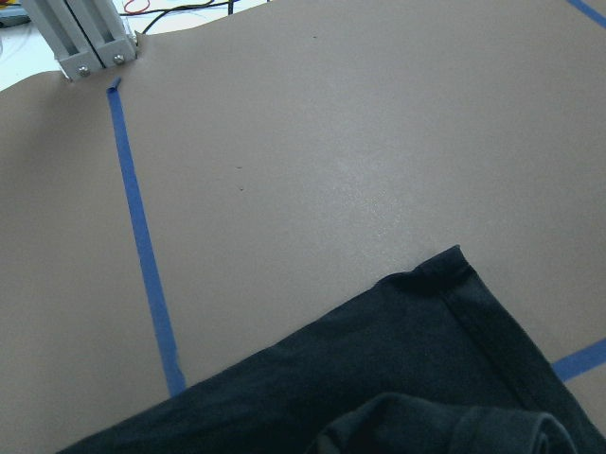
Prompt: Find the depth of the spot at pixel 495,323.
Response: 9.1 inches.

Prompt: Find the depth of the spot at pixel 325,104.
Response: 13.7 inches.

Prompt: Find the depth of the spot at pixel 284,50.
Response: 15.5 inches.

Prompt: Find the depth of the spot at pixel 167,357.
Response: 9.8 inches.

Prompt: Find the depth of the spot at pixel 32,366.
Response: 10.1 inches.

